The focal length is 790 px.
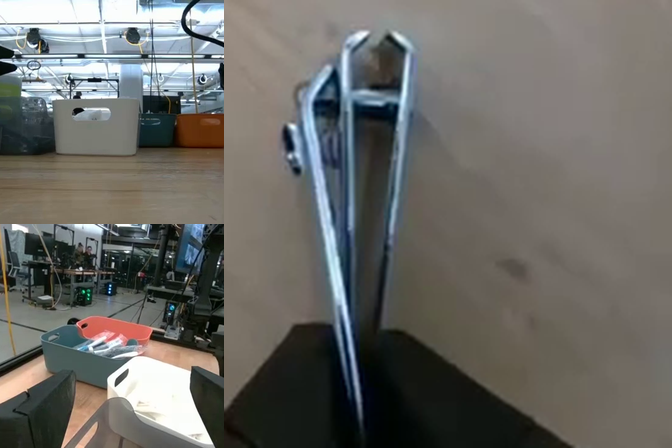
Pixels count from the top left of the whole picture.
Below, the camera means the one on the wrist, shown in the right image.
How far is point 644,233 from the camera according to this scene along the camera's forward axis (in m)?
0.086

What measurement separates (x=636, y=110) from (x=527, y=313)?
2.3cm

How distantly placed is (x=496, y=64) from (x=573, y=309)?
0.026 meters

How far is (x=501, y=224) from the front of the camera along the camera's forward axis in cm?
8.4

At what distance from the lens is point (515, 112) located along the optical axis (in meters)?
0.084

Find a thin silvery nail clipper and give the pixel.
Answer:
(358, 173)

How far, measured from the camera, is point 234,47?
7.8 centimetres

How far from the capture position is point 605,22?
0.085 meters

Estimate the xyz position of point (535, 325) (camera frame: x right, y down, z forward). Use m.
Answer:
(0.008, 0.011, 0.085)

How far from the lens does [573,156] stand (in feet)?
0.278

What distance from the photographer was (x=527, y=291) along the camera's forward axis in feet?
0.278

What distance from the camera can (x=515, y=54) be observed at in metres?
0.083

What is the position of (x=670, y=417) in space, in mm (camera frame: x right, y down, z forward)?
(22, 20, 88)

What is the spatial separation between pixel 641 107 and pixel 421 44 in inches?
0.91

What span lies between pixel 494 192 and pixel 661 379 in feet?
0.085
